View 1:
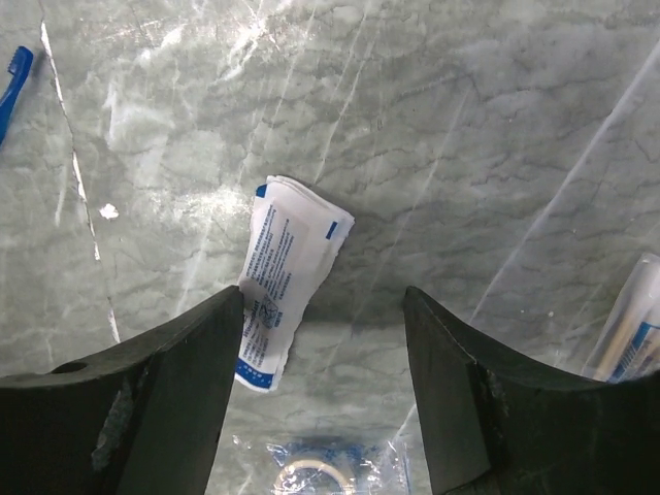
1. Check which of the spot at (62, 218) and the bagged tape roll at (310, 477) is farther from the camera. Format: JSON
{"result": "bagged tape roll at (310, 477)"}
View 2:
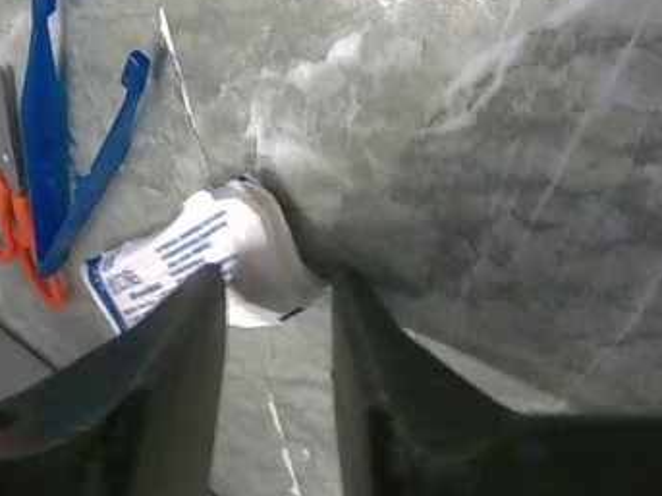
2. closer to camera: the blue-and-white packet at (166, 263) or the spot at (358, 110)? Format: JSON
{"result": "spot at (358, 110)"}
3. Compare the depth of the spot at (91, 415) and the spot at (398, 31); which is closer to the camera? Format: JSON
{"result": "spot at (91, 415)"}
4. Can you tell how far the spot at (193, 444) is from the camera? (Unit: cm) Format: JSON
{"result_cm": 11.1}
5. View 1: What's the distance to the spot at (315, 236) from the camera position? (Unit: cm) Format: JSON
{"result_cm": 13.9}
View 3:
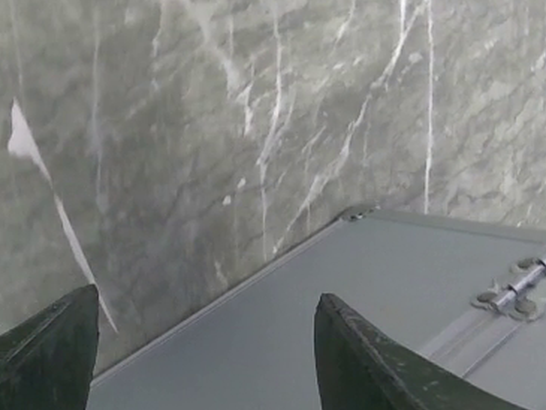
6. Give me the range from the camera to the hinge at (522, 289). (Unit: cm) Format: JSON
{"result_cm": 20.2}
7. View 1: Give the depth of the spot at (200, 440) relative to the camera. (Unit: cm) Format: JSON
{"result_cm": 10.1}
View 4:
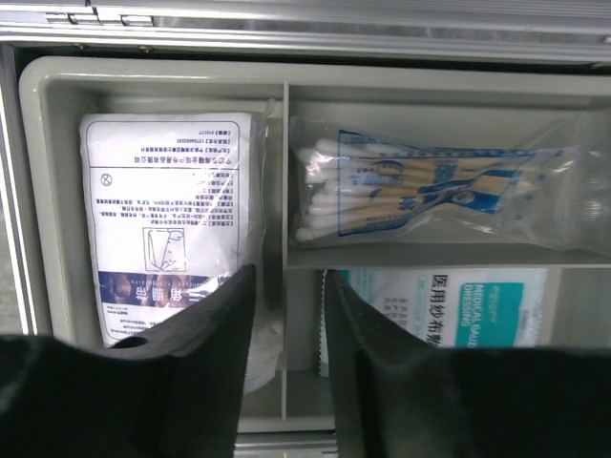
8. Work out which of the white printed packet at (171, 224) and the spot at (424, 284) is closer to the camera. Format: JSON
{"result": "white printed packet at (171, 224)"}
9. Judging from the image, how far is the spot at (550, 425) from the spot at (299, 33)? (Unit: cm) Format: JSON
{"result_cm": 12.8}
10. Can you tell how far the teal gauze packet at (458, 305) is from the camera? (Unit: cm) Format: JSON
{"result_cm": 17.4}
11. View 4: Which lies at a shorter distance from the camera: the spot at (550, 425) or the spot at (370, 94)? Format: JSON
{"result": "spot at (550, 425)"}
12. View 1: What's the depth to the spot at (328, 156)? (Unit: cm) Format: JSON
{"result_cm": 13.3}
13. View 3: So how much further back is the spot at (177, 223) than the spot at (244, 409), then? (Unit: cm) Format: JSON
{"result_cm": 5.9}
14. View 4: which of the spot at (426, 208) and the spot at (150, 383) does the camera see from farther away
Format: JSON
{"result": "spot at (426, 208)"}
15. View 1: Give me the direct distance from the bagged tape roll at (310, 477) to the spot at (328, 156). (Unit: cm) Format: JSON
{"result_cm": 14.3}
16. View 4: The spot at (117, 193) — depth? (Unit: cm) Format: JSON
{"result_cm": 13.6}
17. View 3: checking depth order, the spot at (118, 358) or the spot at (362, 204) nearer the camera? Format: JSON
{"result": "spot at (118, 358)"}
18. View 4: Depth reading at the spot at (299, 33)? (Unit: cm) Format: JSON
{"result_cm": 12.5}
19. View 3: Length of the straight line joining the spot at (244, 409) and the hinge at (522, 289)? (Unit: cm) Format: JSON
{"result_cm": 10.2}
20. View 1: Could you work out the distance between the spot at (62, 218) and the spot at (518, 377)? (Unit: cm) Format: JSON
{"result_cm": 16.0}
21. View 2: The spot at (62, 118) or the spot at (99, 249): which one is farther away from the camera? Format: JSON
{"result": "spot at (99, 249)"}
